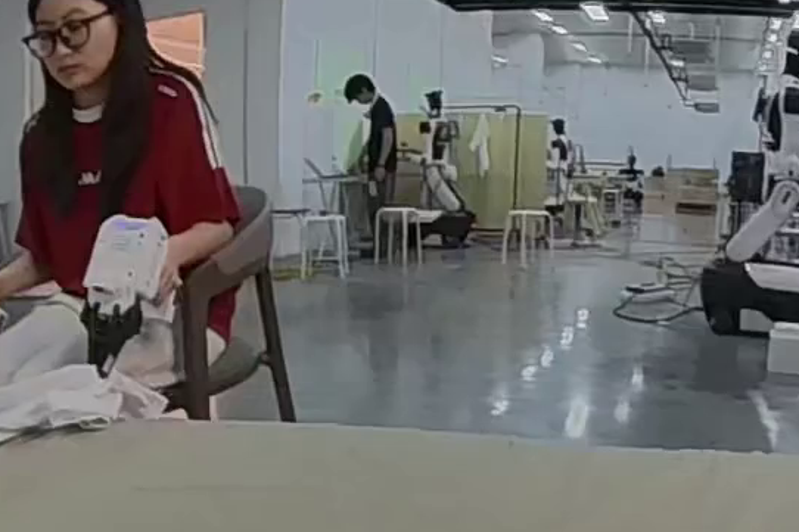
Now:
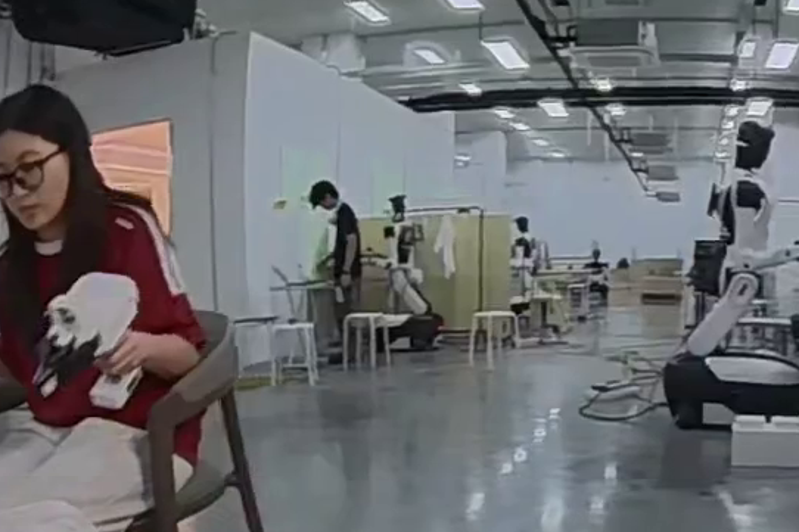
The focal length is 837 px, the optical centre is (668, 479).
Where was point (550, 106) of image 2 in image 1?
[592, 10]
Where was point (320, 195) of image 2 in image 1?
[356, 89]
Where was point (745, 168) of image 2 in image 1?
[793, 74]
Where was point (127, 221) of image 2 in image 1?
[171, 89]
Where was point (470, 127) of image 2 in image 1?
[508, 28]
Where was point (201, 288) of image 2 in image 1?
[236, 169]
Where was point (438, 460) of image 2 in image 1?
[465, 355]
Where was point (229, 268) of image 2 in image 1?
[260, 161]
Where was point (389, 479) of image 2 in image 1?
[416, 371]
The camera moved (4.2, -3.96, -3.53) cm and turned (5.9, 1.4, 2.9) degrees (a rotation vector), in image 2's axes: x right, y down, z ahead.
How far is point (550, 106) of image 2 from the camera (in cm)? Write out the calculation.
Match in image 1: (592, 10)
Lens distortion: too large to triangulate
Depth ~ 689.9 cm
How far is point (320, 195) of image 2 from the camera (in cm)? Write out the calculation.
Match in image 1: (356, 89)
Lens distortion: too large to triangulate
Depth ~ 623.9 cm
